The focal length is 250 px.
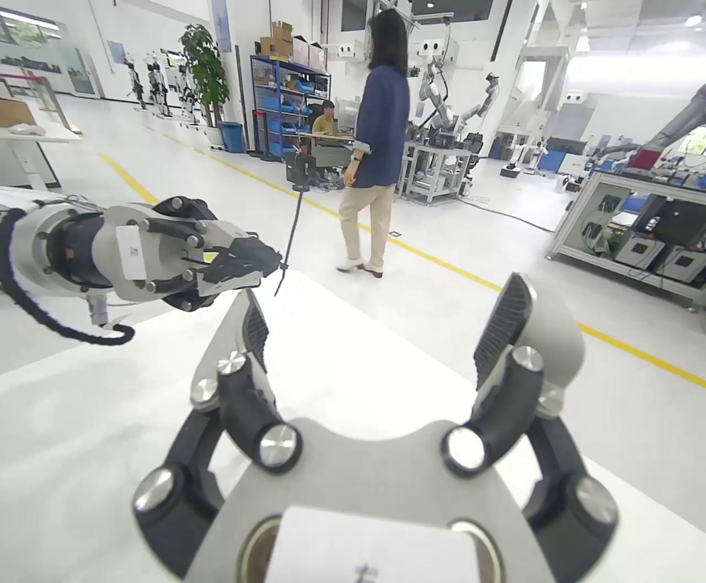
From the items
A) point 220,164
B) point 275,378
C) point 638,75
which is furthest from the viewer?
point 638,75

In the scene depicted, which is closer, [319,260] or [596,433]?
[596,433]

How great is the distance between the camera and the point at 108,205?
2.354 m

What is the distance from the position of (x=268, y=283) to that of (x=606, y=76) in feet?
25.342

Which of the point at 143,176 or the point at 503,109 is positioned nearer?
the point at 143,176

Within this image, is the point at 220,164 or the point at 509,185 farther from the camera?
the point at 509,185

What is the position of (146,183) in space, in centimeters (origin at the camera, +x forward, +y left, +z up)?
(292.9, 271.6, 106.8)

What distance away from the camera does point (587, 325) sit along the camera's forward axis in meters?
1.799

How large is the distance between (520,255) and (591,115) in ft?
16.462

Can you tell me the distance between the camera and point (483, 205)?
441.6 cm

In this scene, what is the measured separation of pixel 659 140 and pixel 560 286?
62.23 inches

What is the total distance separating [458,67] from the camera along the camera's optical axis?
17.349 feet

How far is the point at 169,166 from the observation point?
3.565m

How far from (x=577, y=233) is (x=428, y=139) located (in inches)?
96.03

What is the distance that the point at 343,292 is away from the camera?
5.810 feet

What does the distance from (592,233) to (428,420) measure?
3056mm

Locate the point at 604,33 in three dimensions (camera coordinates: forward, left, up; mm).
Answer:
(4782, -4527, 4686)

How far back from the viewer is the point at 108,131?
4.522 meters

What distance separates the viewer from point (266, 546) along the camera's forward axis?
1.79 inches

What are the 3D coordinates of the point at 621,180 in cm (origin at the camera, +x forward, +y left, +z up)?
(220.1, -221.3, 82.8)

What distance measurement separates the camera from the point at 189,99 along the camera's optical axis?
5.188 metres

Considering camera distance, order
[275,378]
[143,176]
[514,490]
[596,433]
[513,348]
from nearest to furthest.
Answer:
[513,348] → [514,490] → [275,378] → [596,433] → [143,176]

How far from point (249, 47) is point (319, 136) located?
219.1cm
